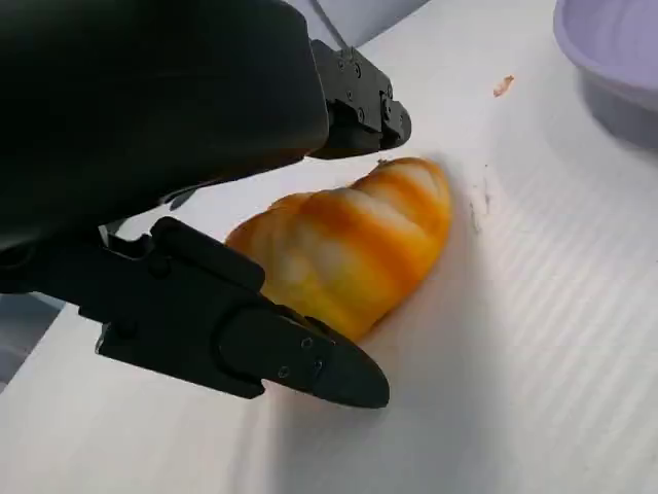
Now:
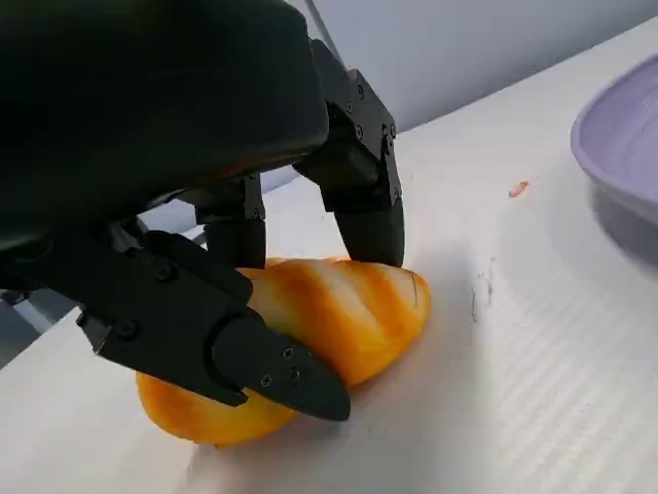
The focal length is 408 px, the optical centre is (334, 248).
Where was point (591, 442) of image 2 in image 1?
[598, 328]
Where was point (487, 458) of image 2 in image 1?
[506, 357]
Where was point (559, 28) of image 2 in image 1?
out of view
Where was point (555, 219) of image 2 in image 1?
[544, 114]
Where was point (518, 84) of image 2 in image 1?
out of view
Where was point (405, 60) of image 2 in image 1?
out of view
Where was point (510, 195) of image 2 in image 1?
[495, 94]
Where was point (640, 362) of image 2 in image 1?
[637, 249]
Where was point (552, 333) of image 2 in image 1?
[553, 233]
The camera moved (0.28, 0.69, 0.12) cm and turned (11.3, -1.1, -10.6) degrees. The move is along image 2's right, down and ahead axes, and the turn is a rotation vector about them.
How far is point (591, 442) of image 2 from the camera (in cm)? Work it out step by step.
In image 1: (598, 328)
Lens distortion: small
With the camera's turn undone = (598, 328) rotated by (-11.3, 1.1, 10.6) degrees = (601, 471)
Shift in y = 471 − 442 = 29 px
Pixels from centre = 471 − 248 = 223 px
Depth = (focal length × move down − pixels from centre × move ahead) ÷ shift = (408 × 0.69 − 223 × 0.12) ÷ 29 = (281.52 − 26.76) ÷ 29 = 254.76 ÷ 29 = 8.8 cm
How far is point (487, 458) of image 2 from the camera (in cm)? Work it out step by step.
In image 1: (506, 357)
Lens distortion: small
With the camera's turn undone = (506, 357) rotated by (-11.3, 1.1, 10.6) degrees = (497, 485)
Shift in y = 485 − 458 = 27 px
Pixels from centre = 485 − 248 = 237 px
Depth = (focal length × move down − pixels from centre × move ahead) ÷ shift = (408 × 0.69 − 237 × 0.12) ÷ 27 = (281.52 − 28.44) ÷ 27 = 253.08 ÷ 27 = 9.4 cm
